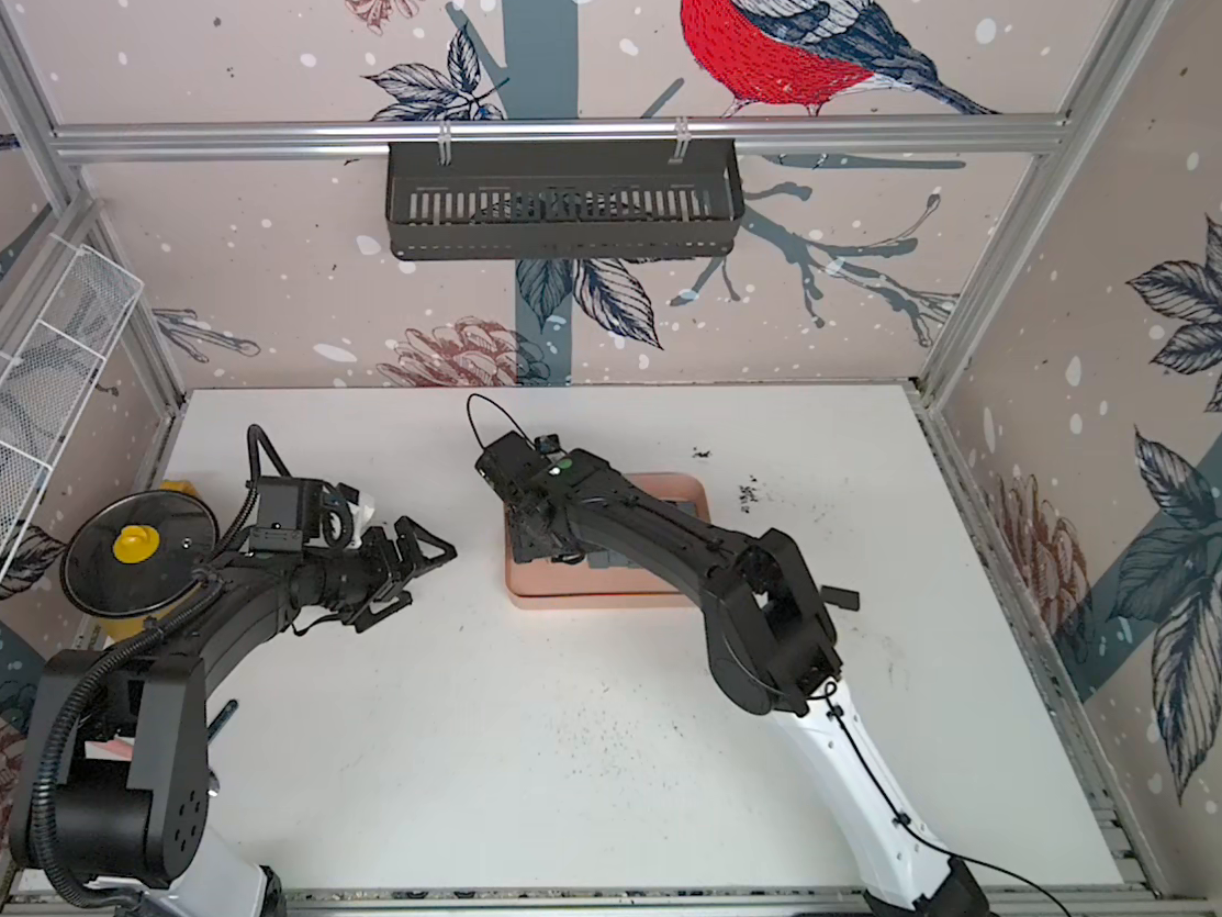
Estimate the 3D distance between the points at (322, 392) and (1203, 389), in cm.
106.6
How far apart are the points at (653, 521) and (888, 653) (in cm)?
45.0
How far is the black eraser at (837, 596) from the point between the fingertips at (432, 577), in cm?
51.0
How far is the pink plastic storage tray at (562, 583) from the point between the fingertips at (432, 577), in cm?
18.4
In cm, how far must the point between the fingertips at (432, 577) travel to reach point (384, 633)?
8.1
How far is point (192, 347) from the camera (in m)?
1.217
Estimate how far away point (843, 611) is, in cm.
98.1
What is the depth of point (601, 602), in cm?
100.1
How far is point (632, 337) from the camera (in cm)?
122.3
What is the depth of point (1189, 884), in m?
0.810
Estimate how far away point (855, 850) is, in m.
0.672
